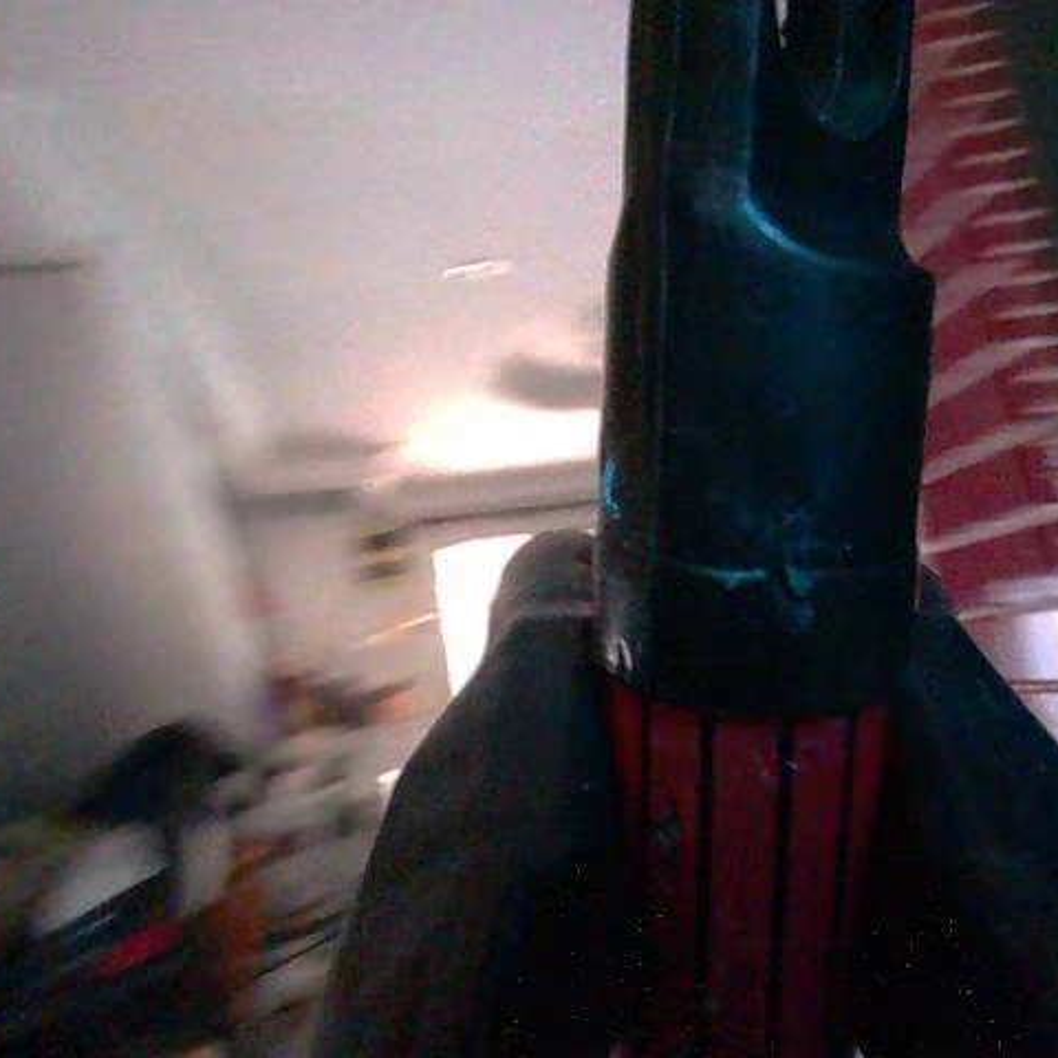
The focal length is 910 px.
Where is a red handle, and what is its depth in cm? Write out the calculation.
Location: (746, 814)
Endpoints: (635, 870), (867, 870)
Apparent span = 867 − 635 = 232 px
Real span ≈ 1.6 cm
Depth = focal length × real span / apparent span = 910 × 1.6 / 232 = 6.3 cm
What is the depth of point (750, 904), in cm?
6.2
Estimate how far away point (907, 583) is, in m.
0.06
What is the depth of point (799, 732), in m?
0.06
